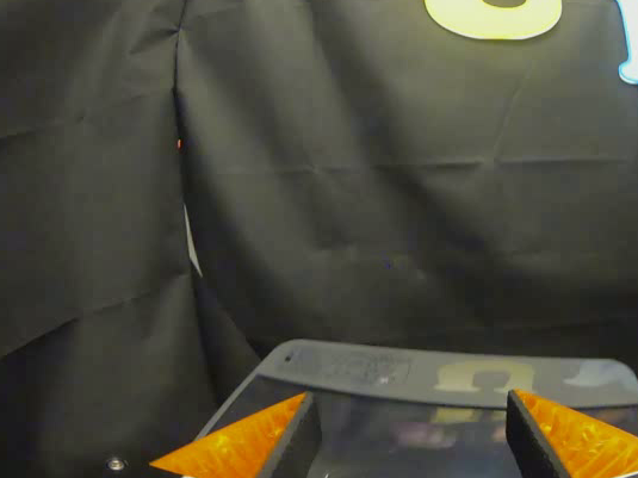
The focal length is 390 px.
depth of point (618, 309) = 62.4 centimeters
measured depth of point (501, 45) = 58.4 centimeters
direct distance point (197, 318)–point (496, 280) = 59.3 centimeters
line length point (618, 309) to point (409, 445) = 66.2 centimeters
